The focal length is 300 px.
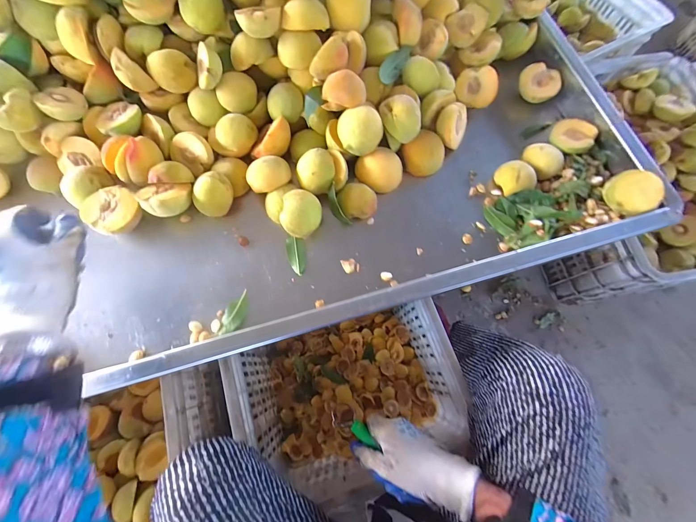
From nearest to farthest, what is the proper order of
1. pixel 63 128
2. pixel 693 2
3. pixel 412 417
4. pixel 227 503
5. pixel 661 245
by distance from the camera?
pixel 227 503, pixel 63 128, pixel 412 417, pixel 661 245, pixel 693 2

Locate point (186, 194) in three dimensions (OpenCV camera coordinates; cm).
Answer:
(-21.4, -8.8, 40.1)

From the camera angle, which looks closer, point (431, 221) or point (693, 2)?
point (431, 221)

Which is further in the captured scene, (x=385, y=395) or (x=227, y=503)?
(x=385, y=395)

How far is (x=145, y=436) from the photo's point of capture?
21.97 inches

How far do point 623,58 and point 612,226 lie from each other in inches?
31.91

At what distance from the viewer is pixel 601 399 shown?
2.593 feet

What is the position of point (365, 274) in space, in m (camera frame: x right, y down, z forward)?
(0.023, 0.018, 0.407)

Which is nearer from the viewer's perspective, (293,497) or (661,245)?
(293,497)

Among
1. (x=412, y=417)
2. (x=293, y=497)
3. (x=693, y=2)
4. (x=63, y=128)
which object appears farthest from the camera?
(x=693, y=2)

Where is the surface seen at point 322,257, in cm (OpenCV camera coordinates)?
(-3.5, -0.5, 41.1)

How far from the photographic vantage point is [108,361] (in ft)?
1.187

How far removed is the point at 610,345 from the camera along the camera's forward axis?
81.4 cm

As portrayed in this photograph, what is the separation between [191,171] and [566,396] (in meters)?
0.537

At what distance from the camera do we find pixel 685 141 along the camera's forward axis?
0.667 m

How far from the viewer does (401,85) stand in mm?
440

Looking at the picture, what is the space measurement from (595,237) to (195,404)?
2.240 ft

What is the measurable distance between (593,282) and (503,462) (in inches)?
22.32

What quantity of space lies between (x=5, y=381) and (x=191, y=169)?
0.312 metres

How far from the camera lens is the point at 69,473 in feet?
0.714

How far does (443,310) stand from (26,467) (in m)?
0.745

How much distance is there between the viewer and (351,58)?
1.327ft

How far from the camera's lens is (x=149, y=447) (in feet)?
1.790
